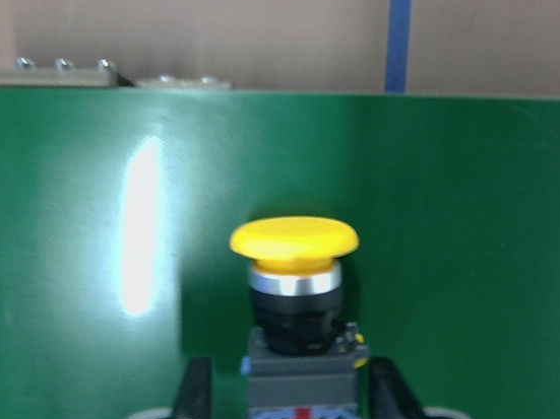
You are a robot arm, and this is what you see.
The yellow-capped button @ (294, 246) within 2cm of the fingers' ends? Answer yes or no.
no
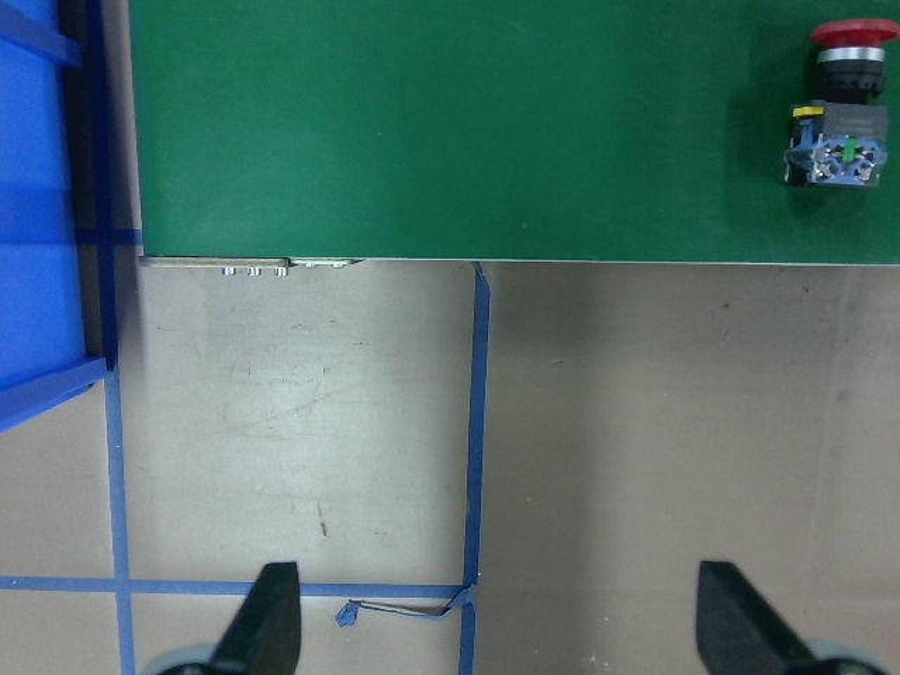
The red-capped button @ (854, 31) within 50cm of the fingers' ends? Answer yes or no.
yes
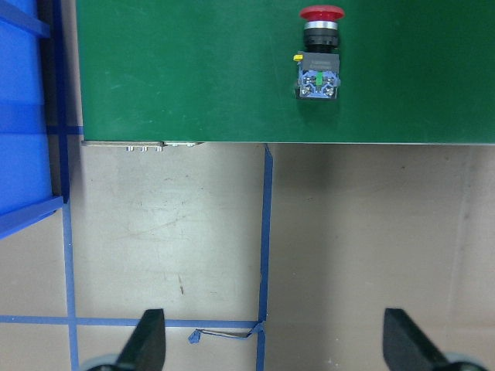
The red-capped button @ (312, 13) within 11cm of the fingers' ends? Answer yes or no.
no
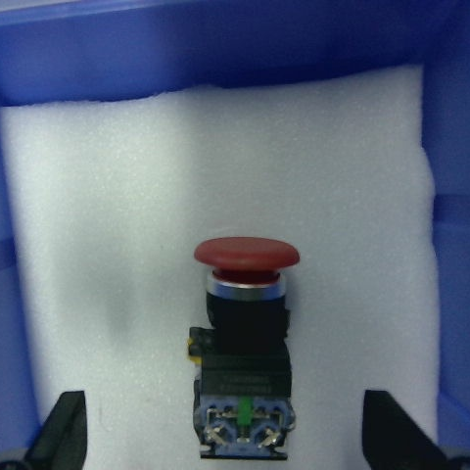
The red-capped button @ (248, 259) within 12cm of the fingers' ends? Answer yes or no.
yes
